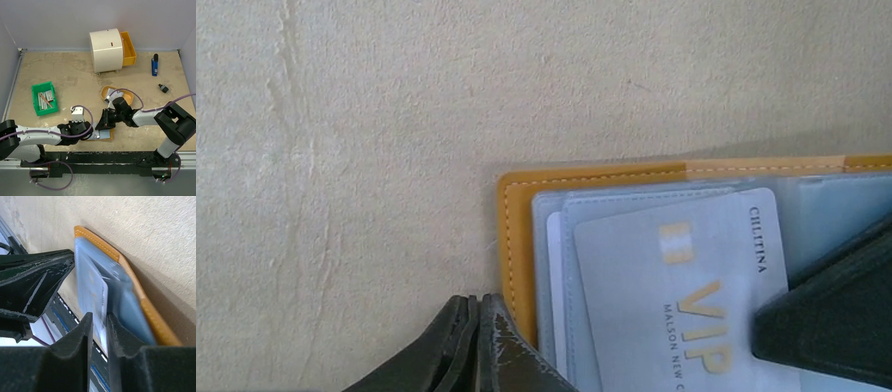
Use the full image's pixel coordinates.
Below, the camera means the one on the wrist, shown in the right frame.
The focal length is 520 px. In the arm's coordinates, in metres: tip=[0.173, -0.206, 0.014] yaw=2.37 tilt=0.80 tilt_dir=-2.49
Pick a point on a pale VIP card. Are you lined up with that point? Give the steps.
Pale VIP card: at (674, 300)
Spot straight below the gripper: (477, 303)
Error right in the image ~ 0.052 m
Error up in the image ~ 0.004 m
Image right, in the arm's axes = (cos(yaw), sin(yaw)) = (cos(2.37), sin(2.37)) = (-0.717, 0.697)
Image up, in the arm's axes = (-sin(yaw), cos(yaw)) = (-0.697, -0.717)
Move = error right * image right + error up * image up = 0.052 * (-0.717, 0.697) + 0.004 * (-0.697, -0.717) = (-0.040, 0.033) m
New position = tip + move = (0.173, -0.206) + (-0.040, 0.033) = (0.133, -0.173) m
Length of the move = sqrt((-0.040)**2 + 0.033**2) = 0.052 m
Lined up (within 0.02 m)? 0.052 >= 0.02, so no
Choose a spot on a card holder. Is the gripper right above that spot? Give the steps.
Card holder: at (518, 241)
Spot straight below the gripper: (477, 303)
Error right in the image ~ 0.012 m
Error up in the image ~ 0.020 m
Image right, in the arm's axes = (cos(yaw), sin(yaw)) = (cos(2.37), sin(2.37)) = (-0.717, 0.697)
Image up, in the arm's axes = (-sin(yaw), cos(yaw)) = (-0.697, -0.717)
Move = error right * image right + error up * image up = 0.012 * (-0.717, 0.697) + 0.020 * (-0.697, -0.717) = (-0.023, -0.006) m
New position = tip + move = (0.173, -0.206) + (-0.023, -0.006) = (0.150, -0.212) m
Length of the move = sqrt((-0.023)**2 + (-0.006)**2) = 0.024 m
Lined up (within 0.02 m)? 0.024 >= 0.02, so no
